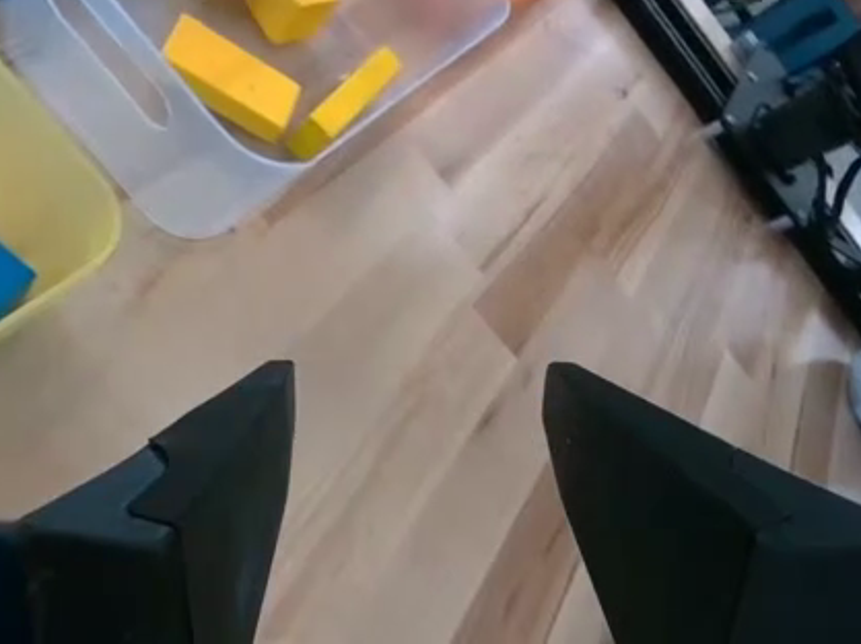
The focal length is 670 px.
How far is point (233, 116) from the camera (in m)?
0.294
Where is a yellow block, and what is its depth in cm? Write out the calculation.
Location: (239, 87)
Opposite edges: (167, 41), (289, 118)
Size in the image = sqrt((289 - 167)^2 + (118 - 41)^2) = 144 px
Physical size: about 5.9 cm
Depth = focal length * physical size / size in the image = 670 * 5.9 / 144 = 27.5 cm
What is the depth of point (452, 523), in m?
0.293
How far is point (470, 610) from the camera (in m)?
0.283
